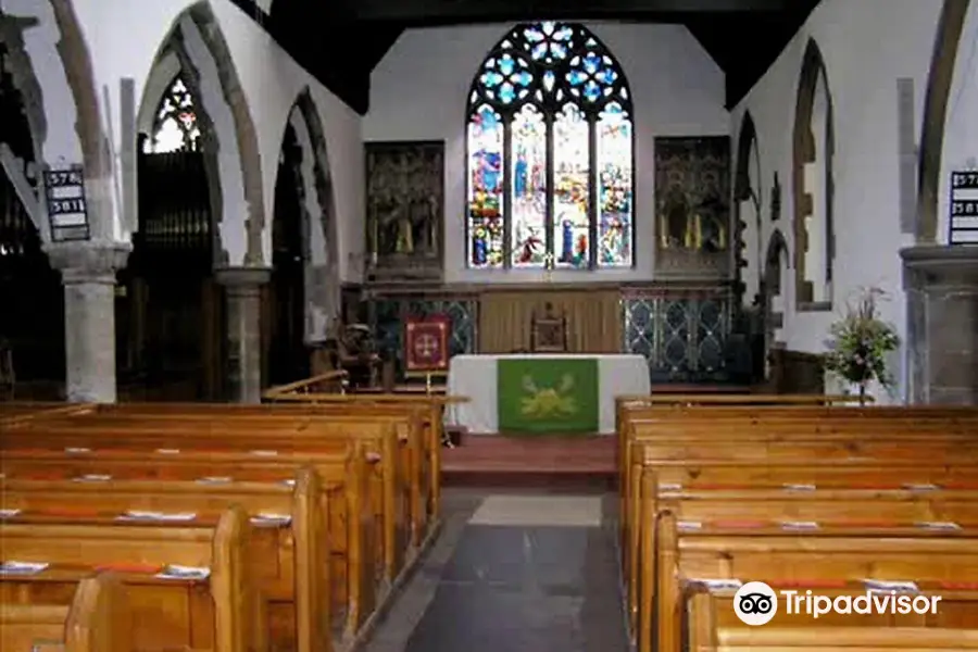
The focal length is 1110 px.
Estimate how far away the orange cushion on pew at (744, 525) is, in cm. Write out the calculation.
Edge pixels: (707, 525), (772, 525)
Actual size ≈ 19.4 cm
Size in pixels = 772 - 707 = 65 px
Distance = focal length × actual size / size in pixels = 1110 × 19.4 / 65 = 331.3 cm
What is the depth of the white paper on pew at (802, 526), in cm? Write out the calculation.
Edge pixels: (780, 525), (819, 526)
Actual size ≈ 11.7 cm
Size in pixels = √((819 - 780)² + (526 - 525)²) = 39 px
Distance = focal length × actual size / size in pixels = 1110 × 11.7 / 39 = 333.0 cm
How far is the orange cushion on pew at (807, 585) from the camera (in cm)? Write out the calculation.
Edge pixels: (769, 584), (849, 584)
Actual size ≈ 19.7 cm
Size in pixels = 849 - 769 = 80 px
Distance = focal length × actual size / size in pixels = 1110 × 19.7 / 80 = 273.3 cm
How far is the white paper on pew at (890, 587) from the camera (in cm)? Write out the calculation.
Edge pixels: (864, 585), (919, 588)
Actual size ≈ 13.4 cm
Size in pixels = √((919 - 864)² + (588 - 585)²) = 55 px
Distance = focal length × actual size / size in pixels = 1110 × 13.4 / 55 = 270.4 cm
